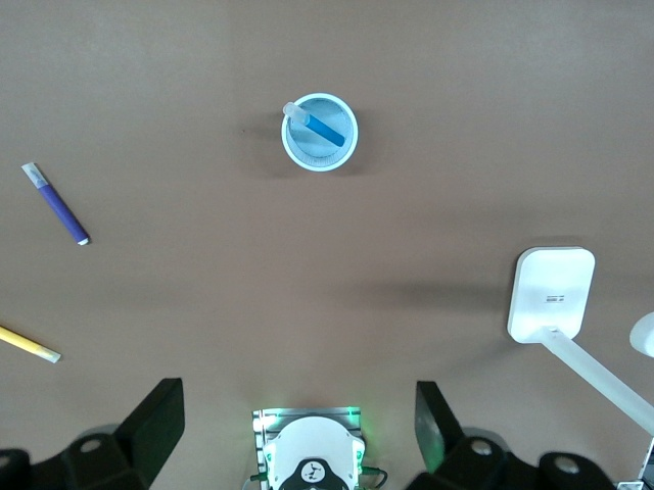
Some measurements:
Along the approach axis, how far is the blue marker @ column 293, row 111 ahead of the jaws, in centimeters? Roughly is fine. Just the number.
31
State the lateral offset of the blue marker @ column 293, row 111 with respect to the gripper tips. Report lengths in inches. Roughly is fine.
left 1
